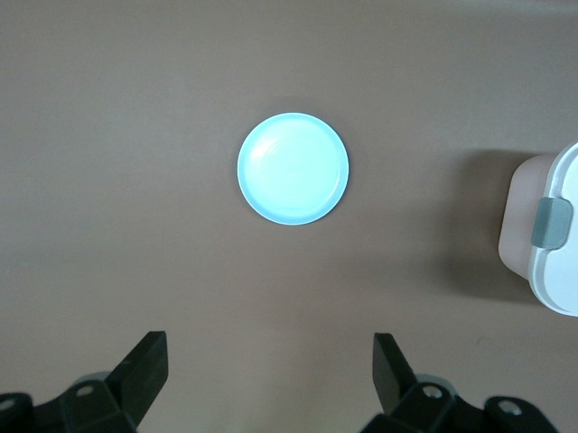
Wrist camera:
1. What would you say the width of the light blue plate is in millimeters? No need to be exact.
~187 millimetres
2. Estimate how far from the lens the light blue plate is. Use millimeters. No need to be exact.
~593 millimetres
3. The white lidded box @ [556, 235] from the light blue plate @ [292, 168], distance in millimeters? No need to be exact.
~383 millimetres
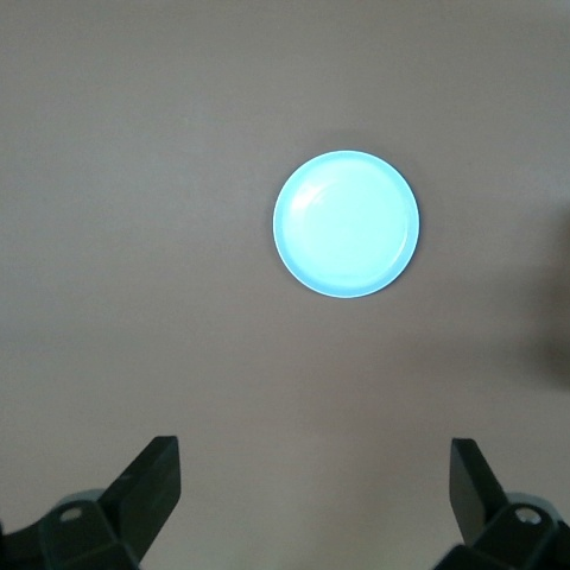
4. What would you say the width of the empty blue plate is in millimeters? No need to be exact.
~186 millimetres
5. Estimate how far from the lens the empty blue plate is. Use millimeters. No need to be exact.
~595 millimetres
